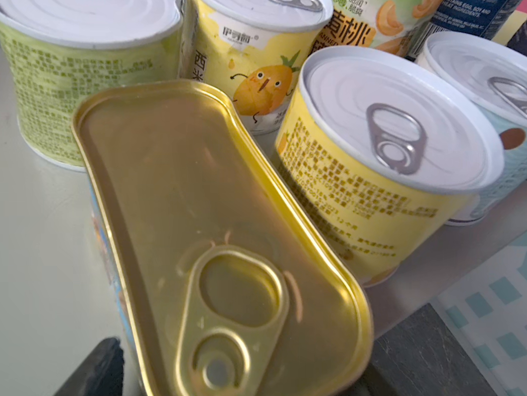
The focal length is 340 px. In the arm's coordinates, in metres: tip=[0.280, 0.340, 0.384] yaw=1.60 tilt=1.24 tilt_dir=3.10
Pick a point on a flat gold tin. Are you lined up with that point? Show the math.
Flat gold tin: pixel (195, 219)
Where the gripper would land if lowered straight down: (222, 361)
Offset right in the image ≈ -0.013 m
Offset up in the image ≈ 0.025 m
Image right, in the arm's axes = (cos(yaw), sin(yaw)) = (cos(1.60), sin(1.60)) = (-0.029, 1.000)
Image up, in the arm's axes = (-sin(yaw), cos(yaw)) = (-1.000, -0.029)
Move = offset right × image right + offset up × image up = -0.013 × (-0.029, 1.000) + 0.025 × (-1.000, -0.029) = (-0.025, -0.014) m
Target = tip + move = (0.280, 0.340) + (-0.025, -0.014) = (0.255, 0.326) m
Distance to move = √((-0.025)² + (-0.014)²) = 0.029 m
Lined up (within 0.02 m)? 0.029 ≥ 0.02, so no
